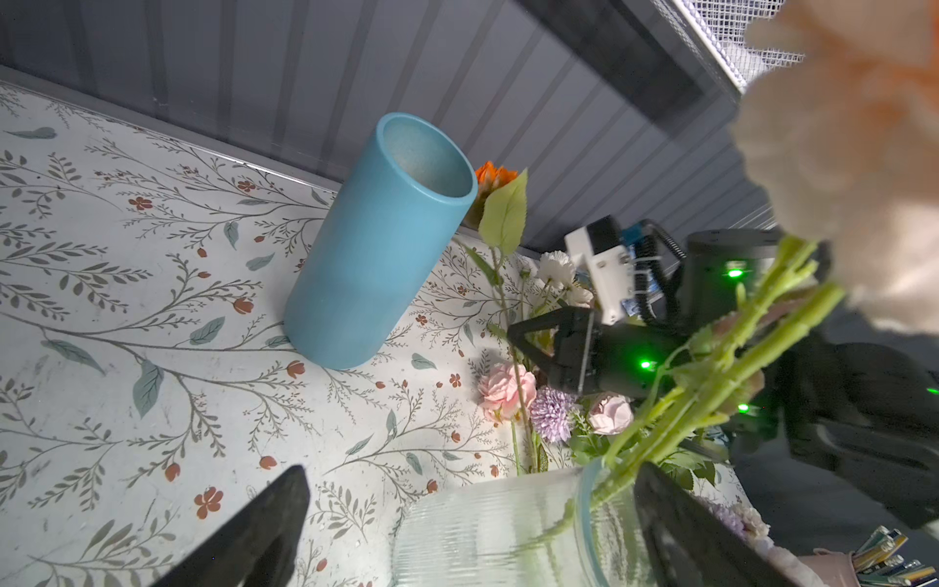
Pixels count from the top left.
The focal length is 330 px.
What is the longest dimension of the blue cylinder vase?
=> 21.7 cm, roughly.
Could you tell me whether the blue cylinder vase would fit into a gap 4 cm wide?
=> no
